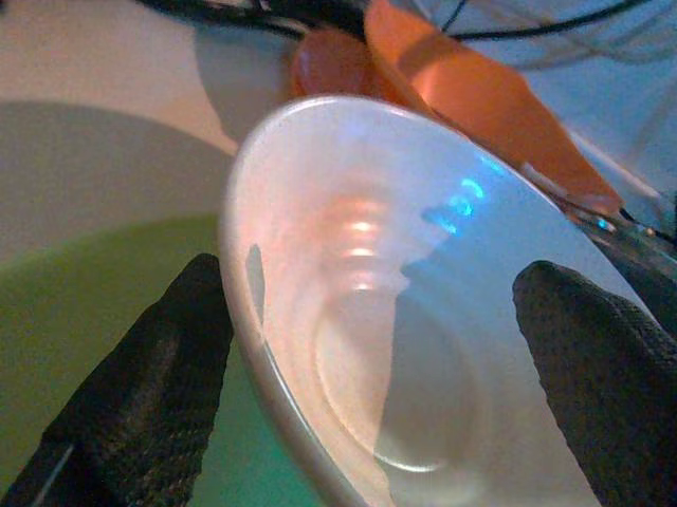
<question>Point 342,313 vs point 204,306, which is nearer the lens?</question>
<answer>point 204,306</answer>
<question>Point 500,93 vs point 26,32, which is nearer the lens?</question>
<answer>point 26,32</answer>
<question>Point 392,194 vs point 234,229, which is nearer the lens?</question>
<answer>point 234,229</answer>
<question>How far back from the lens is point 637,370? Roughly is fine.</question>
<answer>roughly 6 cm</answer>
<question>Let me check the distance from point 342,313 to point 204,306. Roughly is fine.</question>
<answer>roughly 7 cm</answer>
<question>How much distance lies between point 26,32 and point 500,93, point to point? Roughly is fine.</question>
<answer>roughly 31 cm</answer>
